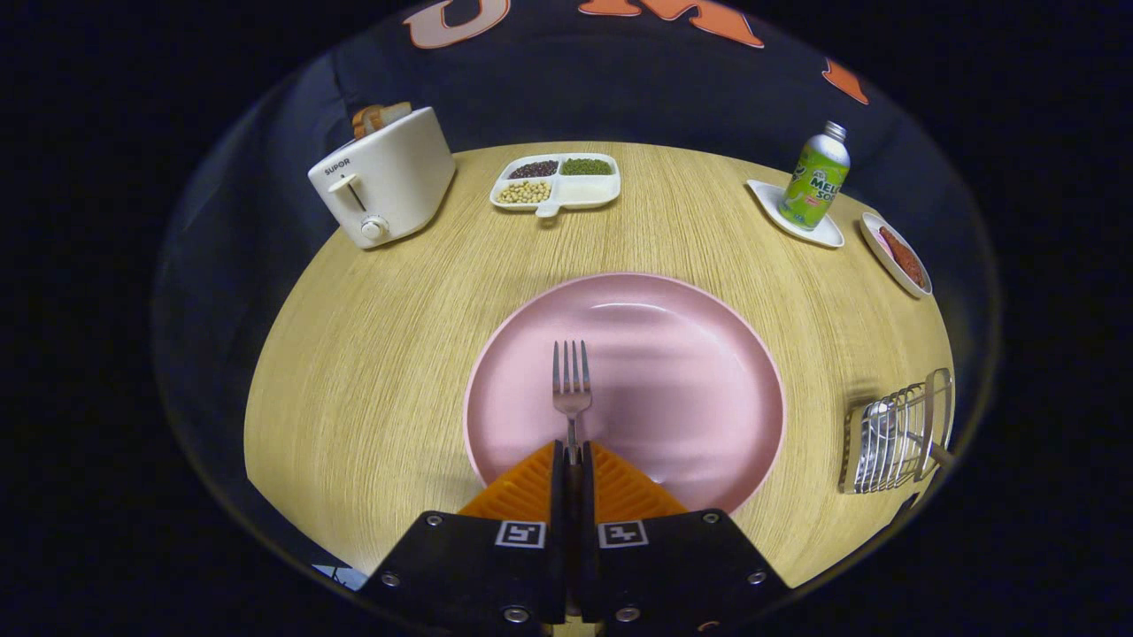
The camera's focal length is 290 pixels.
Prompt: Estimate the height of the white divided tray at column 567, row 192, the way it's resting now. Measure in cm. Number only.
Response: 2.2

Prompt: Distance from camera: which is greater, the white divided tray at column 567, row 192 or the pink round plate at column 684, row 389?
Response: white divided tray

